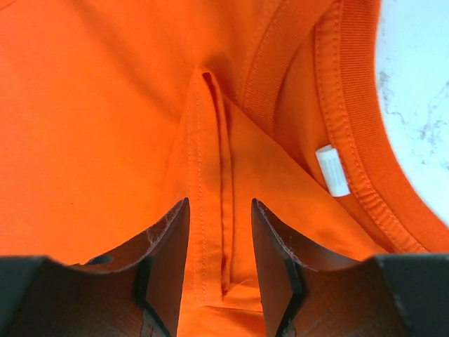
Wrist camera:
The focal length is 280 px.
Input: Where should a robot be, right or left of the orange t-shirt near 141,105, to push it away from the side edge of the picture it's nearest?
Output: left
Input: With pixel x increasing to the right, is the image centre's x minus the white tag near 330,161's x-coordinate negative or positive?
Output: negative
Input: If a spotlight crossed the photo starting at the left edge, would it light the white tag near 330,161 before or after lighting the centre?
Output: after
